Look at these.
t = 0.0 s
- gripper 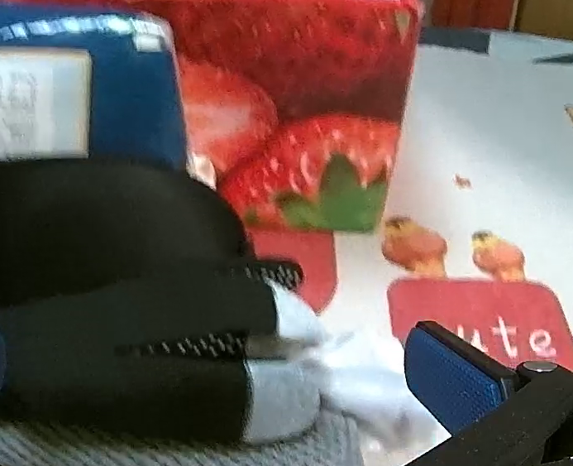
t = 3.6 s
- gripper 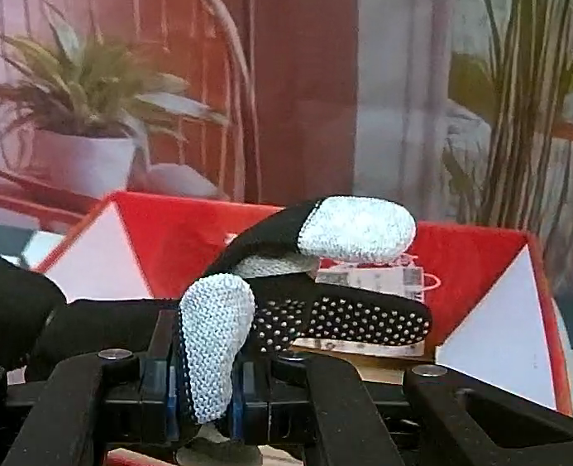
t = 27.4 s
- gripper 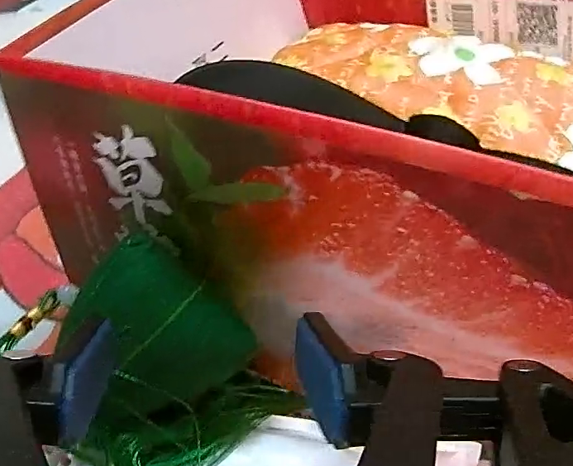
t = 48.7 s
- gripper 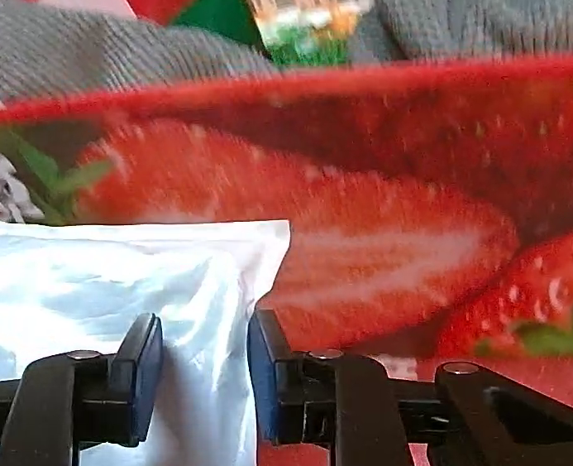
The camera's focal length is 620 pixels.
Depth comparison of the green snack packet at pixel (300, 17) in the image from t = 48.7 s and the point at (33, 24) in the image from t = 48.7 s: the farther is the green snack packet at pixel (300, 17) in the image from t = 48.7 s.
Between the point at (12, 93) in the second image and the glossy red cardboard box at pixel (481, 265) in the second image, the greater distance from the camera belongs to the point at (12, 93) in the second image.
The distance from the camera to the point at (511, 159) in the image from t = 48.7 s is 16.5 cm.
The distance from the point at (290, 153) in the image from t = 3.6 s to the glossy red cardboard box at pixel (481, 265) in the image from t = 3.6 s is 31.6 cm.
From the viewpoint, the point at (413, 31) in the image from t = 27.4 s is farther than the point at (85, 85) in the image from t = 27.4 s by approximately 13.8 cm.
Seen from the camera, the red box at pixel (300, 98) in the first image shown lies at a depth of 27.3 cm.
